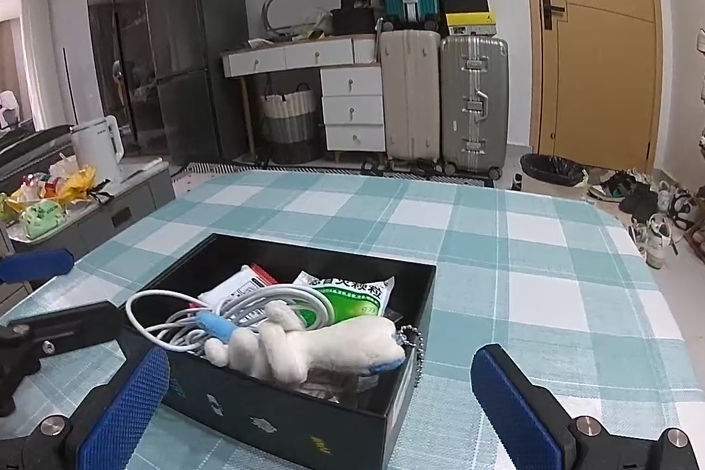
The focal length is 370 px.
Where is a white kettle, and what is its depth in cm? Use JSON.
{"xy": [97, 141], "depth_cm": 98.7}
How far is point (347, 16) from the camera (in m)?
1.68
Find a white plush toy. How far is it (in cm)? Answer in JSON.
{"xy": [284, 350], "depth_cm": 15.7}
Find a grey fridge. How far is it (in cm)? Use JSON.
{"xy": [197, 0], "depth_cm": 179.5}
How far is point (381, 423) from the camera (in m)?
0.13
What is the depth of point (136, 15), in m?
2.06
